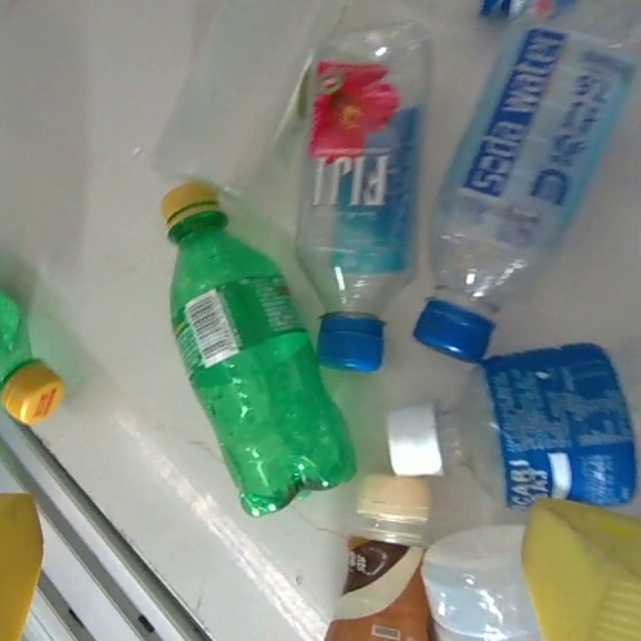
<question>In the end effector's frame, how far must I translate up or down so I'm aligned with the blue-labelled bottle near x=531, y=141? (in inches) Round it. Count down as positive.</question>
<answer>-1</answer>
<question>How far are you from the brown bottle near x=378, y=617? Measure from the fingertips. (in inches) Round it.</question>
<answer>7</answer>
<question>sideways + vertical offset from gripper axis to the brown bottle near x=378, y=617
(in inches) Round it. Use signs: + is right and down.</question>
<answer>2, 6</answer>
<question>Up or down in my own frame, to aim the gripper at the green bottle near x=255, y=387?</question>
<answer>down</answer>
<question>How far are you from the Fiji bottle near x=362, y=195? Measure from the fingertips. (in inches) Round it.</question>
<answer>8</answer>
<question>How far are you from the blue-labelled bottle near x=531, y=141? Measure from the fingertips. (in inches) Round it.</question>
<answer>8</answer>
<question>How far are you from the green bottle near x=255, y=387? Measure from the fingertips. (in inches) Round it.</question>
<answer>6</answer>
